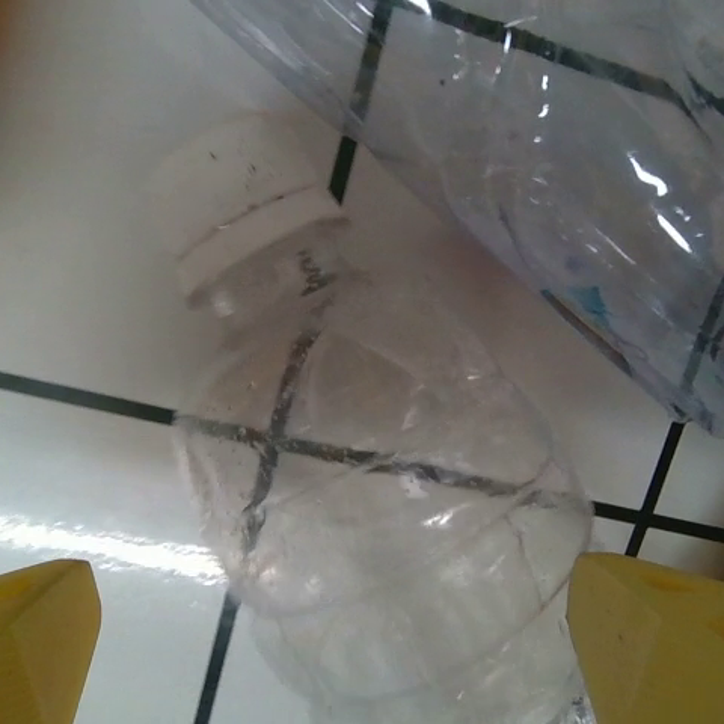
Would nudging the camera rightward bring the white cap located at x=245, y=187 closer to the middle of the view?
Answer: No
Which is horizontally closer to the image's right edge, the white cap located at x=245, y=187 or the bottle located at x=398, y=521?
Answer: The bottle
